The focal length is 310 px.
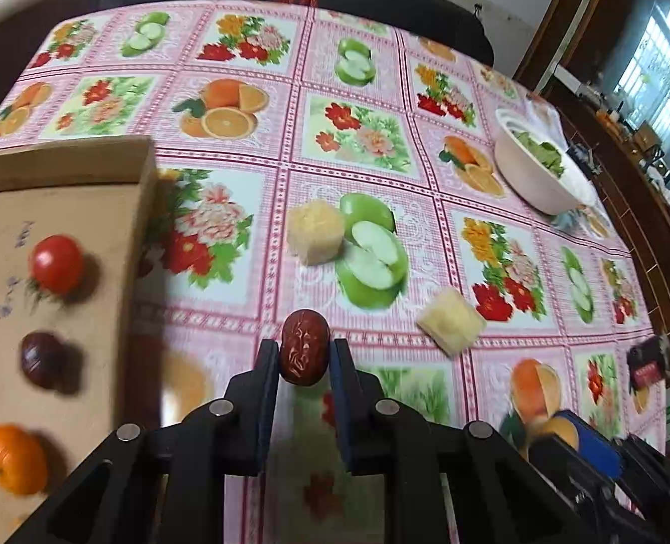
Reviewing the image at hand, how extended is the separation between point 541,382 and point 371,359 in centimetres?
14.3

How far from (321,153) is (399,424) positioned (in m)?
0.20

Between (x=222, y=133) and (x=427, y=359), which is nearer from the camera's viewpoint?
(x=427, y=359)

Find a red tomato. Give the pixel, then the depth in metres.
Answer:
[56, 263], 0.105 metres

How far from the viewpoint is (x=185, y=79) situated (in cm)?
22.7

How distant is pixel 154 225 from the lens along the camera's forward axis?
0.534 feet

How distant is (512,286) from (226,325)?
0.21m

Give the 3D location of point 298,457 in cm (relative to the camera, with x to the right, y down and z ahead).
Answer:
(-1.5, 8.7, 12.6)

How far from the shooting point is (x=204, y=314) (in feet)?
0.48

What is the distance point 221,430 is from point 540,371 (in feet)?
0.73

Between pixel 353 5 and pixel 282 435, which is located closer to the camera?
pixel 282 435

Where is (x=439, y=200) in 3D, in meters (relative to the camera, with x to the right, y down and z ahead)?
(0.086, -0.058, 0.238)

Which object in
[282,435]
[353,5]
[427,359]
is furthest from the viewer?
[353,5]

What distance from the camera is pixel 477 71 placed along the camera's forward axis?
36.6 centimetres

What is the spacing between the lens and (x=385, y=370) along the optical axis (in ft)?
0.53

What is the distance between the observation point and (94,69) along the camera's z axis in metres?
0.20

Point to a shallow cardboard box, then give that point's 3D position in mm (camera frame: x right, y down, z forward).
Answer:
(67, 176), at (-181, -66, 145)

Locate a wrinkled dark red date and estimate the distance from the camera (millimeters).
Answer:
[304,354], 116 millimeters

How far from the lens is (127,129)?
189 millimetres

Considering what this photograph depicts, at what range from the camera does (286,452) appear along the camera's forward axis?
0.13m
